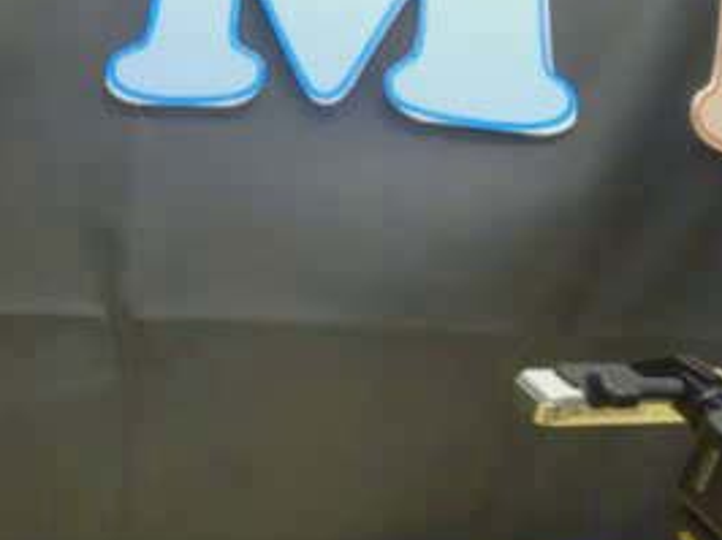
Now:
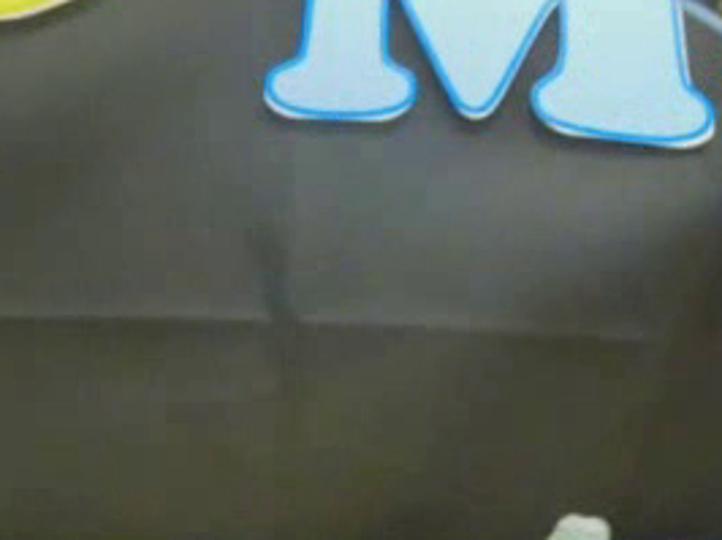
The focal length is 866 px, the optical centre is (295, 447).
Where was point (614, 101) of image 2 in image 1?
[472, 87]
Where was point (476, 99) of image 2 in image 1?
[326, 83]
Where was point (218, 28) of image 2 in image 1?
[65, 12]
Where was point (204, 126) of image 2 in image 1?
[44, 112]
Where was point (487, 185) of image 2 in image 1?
[335, 173]
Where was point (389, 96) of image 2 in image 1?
[236, 80]
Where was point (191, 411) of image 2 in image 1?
[24, 411]
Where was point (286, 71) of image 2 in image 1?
[130, 56]
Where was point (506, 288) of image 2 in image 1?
[352, 281]
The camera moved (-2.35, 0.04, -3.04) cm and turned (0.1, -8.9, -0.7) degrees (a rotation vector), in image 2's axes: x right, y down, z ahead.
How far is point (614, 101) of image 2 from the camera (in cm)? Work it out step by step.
Match in image 1: (472, 87)
Lens distortion: too large to triangulate
Depth ≈ 68.6 cm
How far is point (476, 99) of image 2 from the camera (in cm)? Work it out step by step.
Match in image 1: (326, 83)
Lens distortion: too large to triangulate
Depth ≈ 68.4 cm
